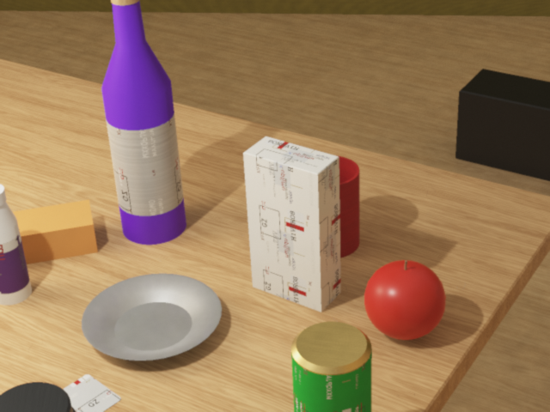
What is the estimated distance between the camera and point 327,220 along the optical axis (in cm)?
103.0

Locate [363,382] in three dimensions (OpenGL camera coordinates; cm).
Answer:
(7.1, -14.3, -83.5)

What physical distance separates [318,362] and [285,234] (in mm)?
247

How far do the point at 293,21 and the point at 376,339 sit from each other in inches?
131.12

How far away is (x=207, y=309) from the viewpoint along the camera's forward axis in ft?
3.50

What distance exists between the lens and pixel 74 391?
0.99m

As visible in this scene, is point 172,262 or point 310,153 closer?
point 310,153

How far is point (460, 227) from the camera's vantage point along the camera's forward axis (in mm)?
1199

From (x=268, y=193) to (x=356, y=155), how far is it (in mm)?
341

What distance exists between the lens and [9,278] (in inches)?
43.01

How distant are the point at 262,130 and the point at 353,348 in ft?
2.08

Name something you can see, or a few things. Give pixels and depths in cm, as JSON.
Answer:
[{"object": "plate", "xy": [151, 317], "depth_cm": 107.4}, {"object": "block", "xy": [57, 232], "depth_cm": 116.2}]

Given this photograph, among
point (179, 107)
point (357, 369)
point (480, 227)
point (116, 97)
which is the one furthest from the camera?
point (179, 107)

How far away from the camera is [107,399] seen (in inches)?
38.40

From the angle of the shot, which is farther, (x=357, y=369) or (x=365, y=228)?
(x=365, y=228)

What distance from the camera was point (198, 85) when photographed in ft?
12.33

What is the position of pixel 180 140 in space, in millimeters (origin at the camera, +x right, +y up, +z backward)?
(-129, 90, -1411)

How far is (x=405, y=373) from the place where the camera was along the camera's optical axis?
3.243 feet
